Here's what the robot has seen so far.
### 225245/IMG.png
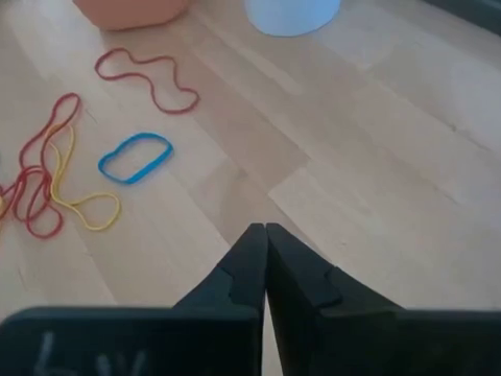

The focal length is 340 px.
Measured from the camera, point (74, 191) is 30 centimeters away.
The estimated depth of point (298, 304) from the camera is 7 centimeters.
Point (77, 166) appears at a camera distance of 31 centimeters.
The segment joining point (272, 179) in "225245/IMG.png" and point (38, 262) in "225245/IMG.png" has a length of 21 centimeters.
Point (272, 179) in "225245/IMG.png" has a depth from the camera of 27 centimeters.
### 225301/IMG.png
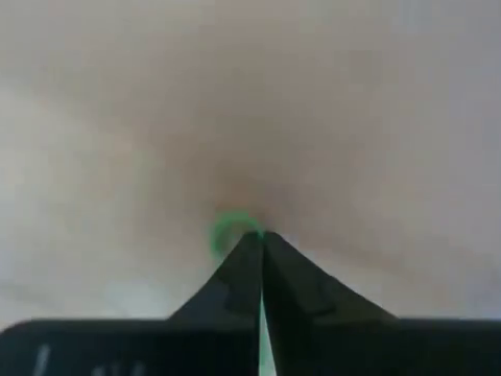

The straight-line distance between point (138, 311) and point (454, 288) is 12 centimeters.
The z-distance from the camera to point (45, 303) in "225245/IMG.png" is 26 centimeters.
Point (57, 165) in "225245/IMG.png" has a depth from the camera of 31 centimeters.
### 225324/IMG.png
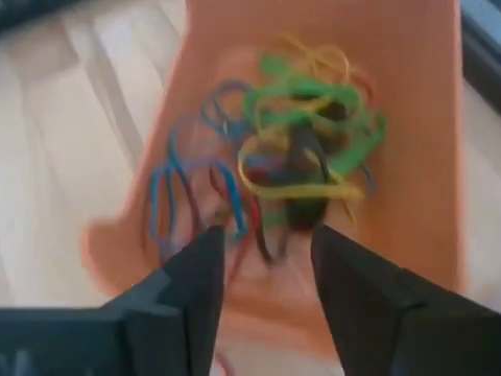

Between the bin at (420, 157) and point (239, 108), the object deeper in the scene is point (239, 108).
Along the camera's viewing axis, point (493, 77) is 24 centimeters out.
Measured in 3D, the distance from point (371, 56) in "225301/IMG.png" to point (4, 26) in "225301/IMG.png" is 10 centimeters.
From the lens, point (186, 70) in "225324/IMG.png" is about 20 centimeters away.
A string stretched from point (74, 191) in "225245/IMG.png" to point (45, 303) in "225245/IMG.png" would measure 10 centimeters.
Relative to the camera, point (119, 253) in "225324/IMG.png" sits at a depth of 14 centimeters.
